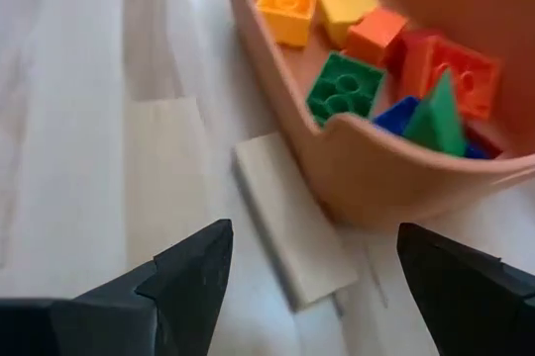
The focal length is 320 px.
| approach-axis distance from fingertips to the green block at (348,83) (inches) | 3.0 |
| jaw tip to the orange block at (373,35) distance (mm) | 116 |
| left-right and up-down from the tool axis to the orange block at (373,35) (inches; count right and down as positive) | 1.3, -2.7 |
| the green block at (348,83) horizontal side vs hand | right |
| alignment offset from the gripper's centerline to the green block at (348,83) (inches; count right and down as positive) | 0.8, -1.7 |
